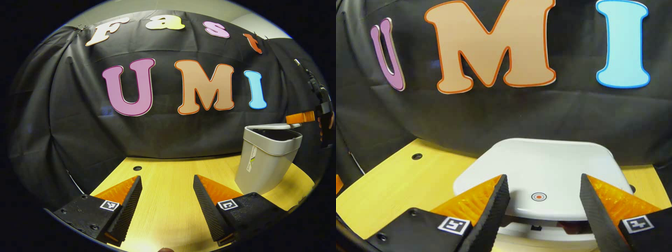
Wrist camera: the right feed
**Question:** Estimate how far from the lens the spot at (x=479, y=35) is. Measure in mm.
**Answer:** About 407 mm.

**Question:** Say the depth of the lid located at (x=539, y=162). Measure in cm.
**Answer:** About 24.0 cm.

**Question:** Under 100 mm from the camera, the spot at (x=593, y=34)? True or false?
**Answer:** False.

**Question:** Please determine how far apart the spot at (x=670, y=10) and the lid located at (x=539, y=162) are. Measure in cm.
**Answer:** About 59.8 cm.

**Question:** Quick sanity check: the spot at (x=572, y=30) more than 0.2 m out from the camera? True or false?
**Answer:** True.

